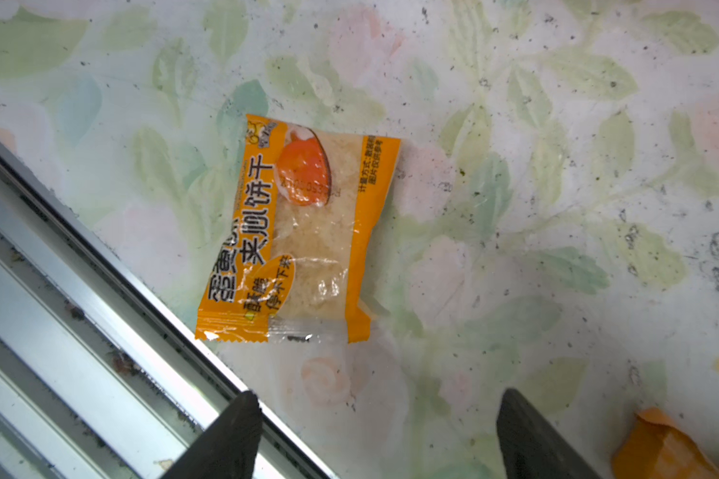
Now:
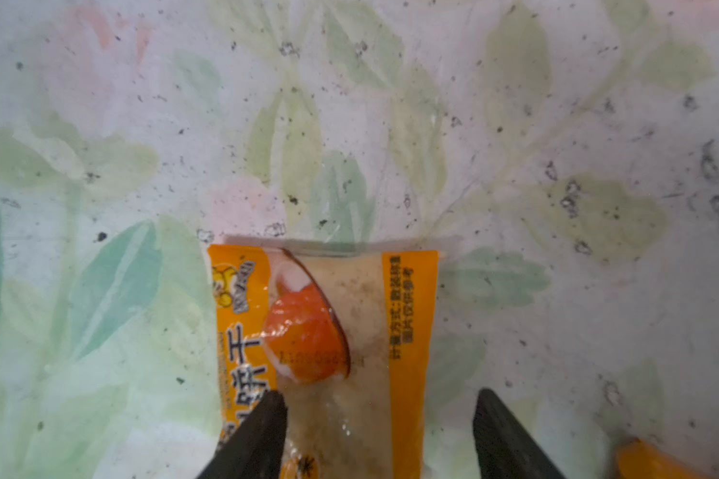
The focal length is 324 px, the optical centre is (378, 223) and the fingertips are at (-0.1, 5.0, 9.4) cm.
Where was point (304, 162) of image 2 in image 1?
[475, 152]
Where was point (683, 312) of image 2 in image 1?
[686, 335]
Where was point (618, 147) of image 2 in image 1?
[664, 216]
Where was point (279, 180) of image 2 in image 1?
[456, 156]
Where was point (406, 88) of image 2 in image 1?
[548, 133]
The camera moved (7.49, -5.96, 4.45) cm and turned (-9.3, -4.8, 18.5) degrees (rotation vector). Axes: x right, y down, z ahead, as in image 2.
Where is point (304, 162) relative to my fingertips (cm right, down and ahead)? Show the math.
In image 1: (475, 152)
Lens distortion: small
Without the rotation = (475, 152) rotated by (9.3, 4.8, -18.5) degrees = (473, 58)
Parallax in x = 473 - 304 = 169 px
Pixels from centre = 473 - 378 = 95 px
Depth = (focal length × move right - pixels from centre × move ahead) / parallax = (324 × 7.49 - 95 × 4.45) / 169 = (2426.76 - 422.75) / 169 = 2004.01 / 169 = 11.9 cm
Right of the camera = (x - centre x) × depth / focal length = (304 - 378) × 11.9 / 324 = -2.7 cm
Down from the camera = (y - centre y) × depth / focal length = (162 - 223) × 11.9 / 324 = -2.2 cm
From the fingertips = (right, down, depth) - fingertips = (-2.7, -2.2, 11.9) - (-0.1, 5.0, 9.4) = (-2.6, -7.2, 2.5) cm
Between the fingers? no
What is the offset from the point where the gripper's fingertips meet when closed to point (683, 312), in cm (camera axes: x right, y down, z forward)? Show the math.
In image 1: (686, 335)
Lens distortion: small
Without the rotation = (686, 335) rotated by (9.3, 4.8, -18.5) degrees = (749, 174)
Parallax in y = 174 - 312 = -138 px
Pixels from centre = 174 - 223 = -49 px
Depth = (focal length × move down - pixels from centre × move ahead) / parallax = (324 × (-5.96) - (-49) × 4.45) / (-138) = (-1931.04 - (-218.05)) / (-138) = -1712.99 / (-138) = 12.4 cm
Right of the camera ≈ 11.7 cm
Down from the camera ≈ 3.2 cm
From the fingertips = (right, down, depth) - fingertips = (11.7, 3.2, 12.4) - (-0.1, 5.0, 9.4) = (11.8, -1.8, 3.0) cm
Between the fingers? no
